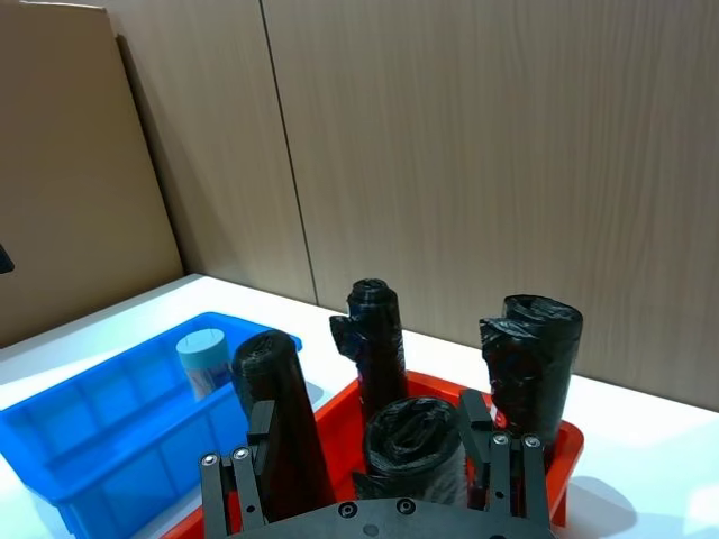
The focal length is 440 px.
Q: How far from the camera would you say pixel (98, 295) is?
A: Maybe 33.2 in.
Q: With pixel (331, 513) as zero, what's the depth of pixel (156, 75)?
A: 26.3 in more distance.
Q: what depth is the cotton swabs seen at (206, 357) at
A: Its depth is about 17.5 in.
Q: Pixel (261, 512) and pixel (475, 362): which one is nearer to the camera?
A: Pretty sure it's pixel (261, 512).
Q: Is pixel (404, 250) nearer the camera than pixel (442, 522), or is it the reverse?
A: The nearer one is pixel (442, 522).
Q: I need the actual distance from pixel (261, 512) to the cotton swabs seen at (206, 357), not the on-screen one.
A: ~13.8 in
